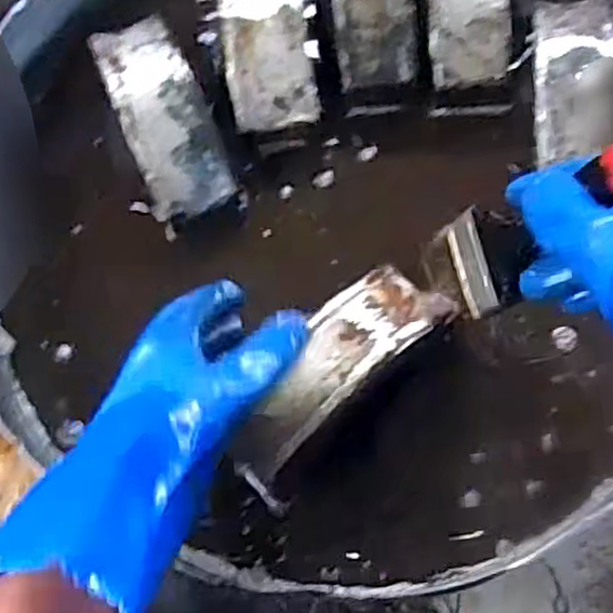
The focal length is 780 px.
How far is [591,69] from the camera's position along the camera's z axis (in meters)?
0.562

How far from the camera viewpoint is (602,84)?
0.563 metres

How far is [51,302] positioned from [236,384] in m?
0.256

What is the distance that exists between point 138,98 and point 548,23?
1.022 ft

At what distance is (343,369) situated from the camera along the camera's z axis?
1.640ft

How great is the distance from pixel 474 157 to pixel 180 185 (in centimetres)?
22.7

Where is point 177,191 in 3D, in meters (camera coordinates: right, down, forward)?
(-0.093, -0.083, 0.597)

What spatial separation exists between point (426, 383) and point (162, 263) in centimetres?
23.1

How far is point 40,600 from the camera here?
0.333 meters

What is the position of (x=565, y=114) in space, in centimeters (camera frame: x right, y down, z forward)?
(19.0, -13.9, 56.7)

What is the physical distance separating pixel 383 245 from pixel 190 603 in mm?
451

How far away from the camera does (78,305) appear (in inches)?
24.61

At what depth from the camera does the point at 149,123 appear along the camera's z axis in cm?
59.7

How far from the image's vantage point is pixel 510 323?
570mm

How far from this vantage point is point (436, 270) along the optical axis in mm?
547

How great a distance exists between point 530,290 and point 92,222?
35.1 cm

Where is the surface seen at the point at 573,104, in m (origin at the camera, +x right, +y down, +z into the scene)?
(0.195, -0.146, 0.567)

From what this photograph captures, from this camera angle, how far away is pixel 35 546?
334 millimetres
